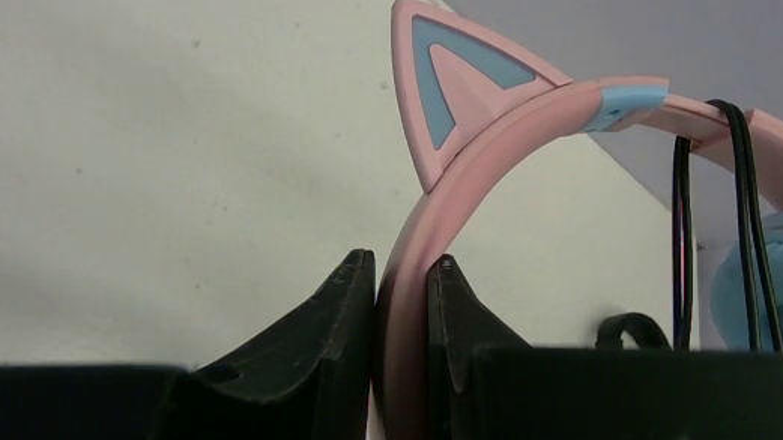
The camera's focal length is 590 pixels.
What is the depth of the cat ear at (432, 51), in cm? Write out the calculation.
Actual size ~ 3.9 cm
Opposite edges: (395, 3), (489, 124)
Apparent size = sqrt((489 - 395)**2 + (124 - 3)**2) = 153 px
Depth = focal length * actual size / apparent size = 590 * 3.9 / 153 = 15.0 cm
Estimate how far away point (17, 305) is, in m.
0.316
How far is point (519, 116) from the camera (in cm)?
14.2
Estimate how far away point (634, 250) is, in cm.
79.9
